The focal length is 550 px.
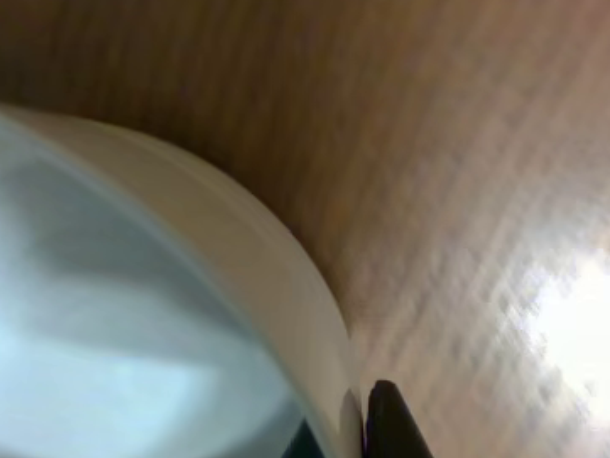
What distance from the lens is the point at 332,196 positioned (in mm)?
100

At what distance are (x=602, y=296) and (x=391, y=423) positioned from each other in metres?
0.054

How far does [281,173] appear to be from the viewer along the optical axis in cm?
10.0

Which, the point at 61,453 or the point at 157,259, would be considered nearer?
the point at 157,259

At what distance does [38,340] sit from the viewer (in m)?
0.118

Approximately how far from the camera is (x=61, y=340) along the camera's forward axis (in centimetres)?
11.7

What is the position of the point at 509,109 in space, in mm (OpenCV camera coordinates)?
(35, -21, 91)

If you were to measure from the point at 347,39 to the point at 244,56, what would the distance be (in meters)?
0.018

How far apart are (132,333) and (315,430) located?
55 millimetres

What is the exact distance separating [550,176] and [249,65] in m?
0.056

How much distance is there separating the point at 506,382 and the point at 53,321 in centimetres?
9.3

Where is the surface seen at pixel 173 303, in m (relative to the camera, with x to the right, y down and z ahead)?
(-0.025, 0.014, 0.109)

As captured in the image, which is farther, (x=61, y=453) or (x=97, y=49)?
(x=61, y=453)

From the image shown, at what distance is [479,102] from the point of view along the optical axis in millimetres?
91

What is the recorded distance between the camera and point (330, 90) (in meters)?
0.094

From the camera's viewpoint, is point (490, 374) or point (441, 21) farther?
point (490, 374)

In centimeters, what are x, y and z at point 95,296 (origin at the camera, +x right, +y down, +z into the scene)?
(-4.1, 1.3, 11.2)

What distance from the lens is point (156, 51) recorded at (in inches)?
3.75

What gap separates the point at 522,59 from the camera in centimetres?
8.8

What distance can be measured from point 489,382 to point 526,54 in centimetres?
6.4

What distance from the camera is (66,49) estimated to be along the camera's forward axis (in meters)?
0.097
